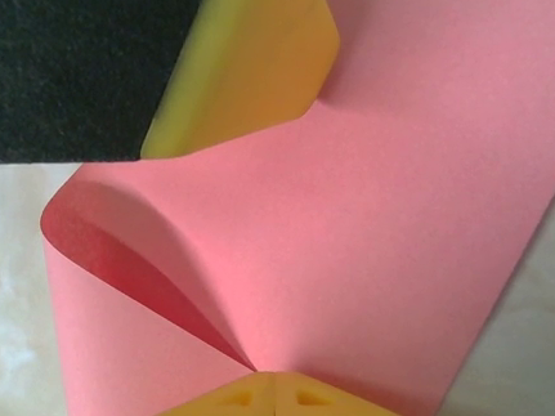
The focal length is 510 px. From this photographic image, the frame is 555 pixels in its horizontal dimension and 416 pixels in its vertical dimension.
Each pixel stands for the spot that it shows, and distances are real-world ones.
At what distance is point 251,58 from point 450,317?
0.171 feet

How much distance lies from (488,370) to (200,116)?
5.9 centimetres

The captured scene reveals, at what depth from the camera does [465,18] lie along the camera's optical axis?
86 millimetres

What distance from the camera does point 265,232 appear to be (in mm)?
101

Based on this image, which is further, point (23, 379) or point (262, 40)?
point (23, 379)

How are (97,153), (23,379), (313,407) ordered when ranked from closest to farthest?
(97,153) < (313,407) < (23,379)

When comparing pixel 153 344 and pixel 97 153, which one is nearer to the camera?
pixel 97 153

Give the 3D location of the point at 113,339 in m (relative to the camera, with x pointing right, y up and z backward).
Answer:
(-0.036, -0.029, -0.111)

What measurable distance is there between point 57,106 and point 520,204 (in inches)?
2.67

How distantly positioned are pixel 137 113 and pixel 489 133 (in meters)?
0.057

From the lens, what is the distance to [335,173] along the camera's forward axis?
0.095 meters

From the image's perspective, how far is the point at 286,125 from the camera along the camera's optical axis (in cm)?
10.1

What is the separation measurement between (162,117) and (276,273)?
0.164 feet

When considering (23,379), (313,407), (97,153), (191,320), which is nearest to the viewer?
(97,153)

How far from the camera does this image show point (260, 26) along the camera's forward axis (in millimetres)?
61

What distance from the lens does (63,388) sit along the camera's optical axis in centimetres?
12.5

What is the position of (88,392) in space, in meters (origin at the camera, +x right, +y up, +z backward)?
(-0.043, -0.042, -0.114)

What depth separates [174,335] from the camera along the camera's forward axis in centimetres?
10.5

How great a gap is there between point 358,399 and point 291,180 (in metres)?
0.042

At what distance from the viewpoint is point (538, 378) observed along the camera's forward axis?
76 millimetres

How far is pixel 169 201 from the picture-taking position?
0.368 feet

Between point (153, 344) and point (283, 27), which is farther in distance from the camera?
point (153, 344)

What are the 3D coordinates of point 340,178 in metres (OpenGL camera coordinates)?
(0.012, 0.005, -0.094)
